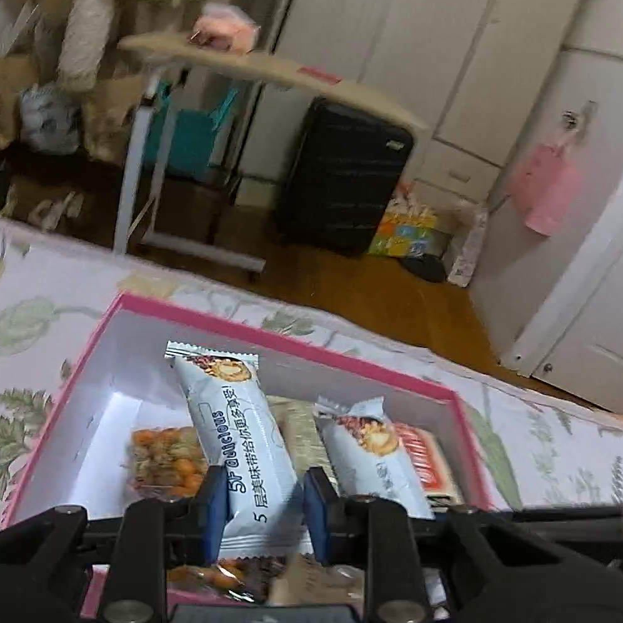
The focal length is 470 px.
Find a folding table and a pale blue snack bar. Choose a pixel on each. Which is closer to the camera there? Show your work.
Folding table: pixel (269, 69), depth ≈ 76.5 cm
Pale blue snack bar: pixel (238, 440), depth ≈ 16.7 cm
Depths: 16.7 < 76.5
Closer to the camera: pale blue snack bar
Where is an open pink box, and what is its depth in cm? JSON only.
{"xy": [257, 333], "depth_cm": 34.7}
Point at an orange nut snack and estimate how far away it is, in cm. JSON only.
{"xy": [166, 462], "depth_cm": 32.1}
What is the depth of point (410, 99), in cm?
144.1
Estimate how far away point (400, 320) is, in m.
1.492
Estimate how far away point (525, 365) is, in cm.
146.1
